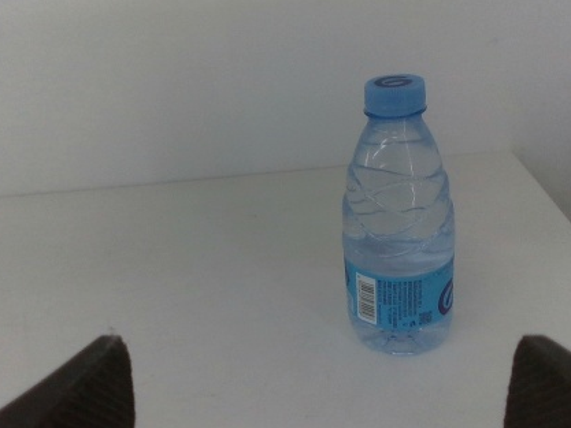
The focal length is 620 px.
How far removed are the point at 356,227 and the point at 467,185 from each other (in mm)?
270

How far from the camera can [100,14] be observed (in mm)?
581

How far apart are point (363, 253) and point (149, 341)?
0.16 meters

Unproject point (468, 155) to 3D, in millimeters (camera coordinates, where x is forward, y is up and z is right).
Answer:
(648, 62, 192)

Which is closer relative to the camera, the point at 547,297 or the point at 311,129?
the point at 547,297

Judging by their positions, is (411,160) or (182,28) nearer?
(411,160)

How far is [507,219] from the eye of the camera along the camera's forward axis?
0.52m

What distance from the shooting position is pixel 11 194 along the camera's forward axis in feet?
2.21

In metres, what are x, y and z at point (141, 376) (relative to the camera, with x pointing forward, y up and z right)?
(0.384, -0.101, -0.089)

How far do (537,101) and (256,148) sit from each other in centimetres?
28.5

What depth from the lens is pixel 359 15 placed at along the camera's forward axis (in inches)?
22.83

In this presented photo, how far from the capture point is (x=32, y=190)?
26.47 inches

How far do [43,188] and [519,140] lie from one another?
50.5 cm

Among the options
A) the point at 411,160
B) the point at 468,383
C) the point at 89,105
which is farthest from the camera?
the point at 89,105

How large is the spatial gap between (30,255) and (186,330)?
0.19 metres

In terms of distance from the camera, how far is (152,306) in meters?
0.45

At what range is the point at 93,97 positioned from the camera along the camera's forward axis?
621mm

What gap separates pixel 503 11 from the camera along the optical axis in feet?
1.89

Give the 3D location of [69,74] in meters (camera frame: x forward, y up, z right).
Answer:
(0.610, 0.137, -0.211)

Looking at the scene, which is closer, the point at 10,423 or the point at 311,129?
the point at 10,423

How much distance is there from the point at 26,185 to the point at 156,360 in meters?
0.36

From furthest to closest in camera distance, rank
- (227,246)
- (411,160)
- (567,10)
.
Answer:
(567,10) → (227,246) → (411,160)

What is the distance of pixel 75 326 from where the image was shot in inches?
17.21
